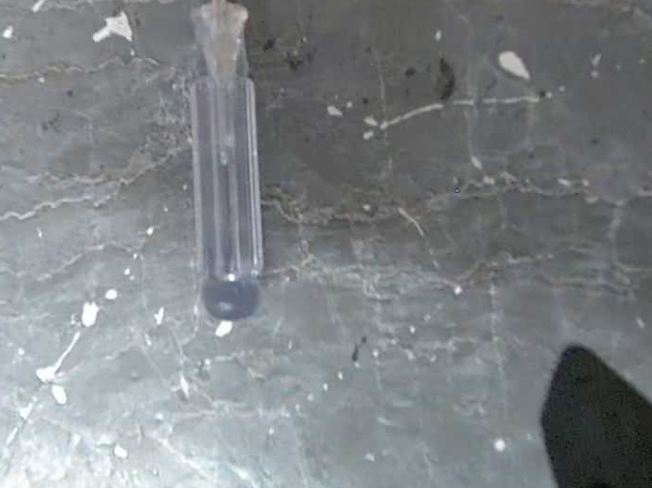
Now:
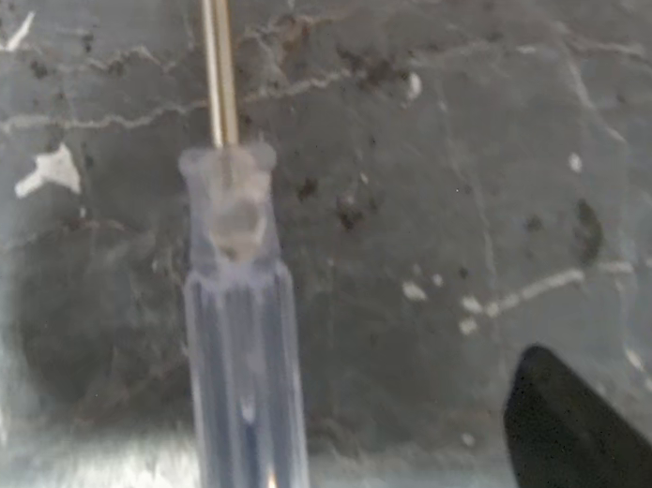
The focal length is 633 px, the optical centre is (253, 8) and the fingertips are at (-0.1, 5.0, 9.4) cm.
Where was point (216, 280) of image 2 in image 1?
[209, 81]
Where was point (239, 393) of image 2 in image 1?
[219, 149]
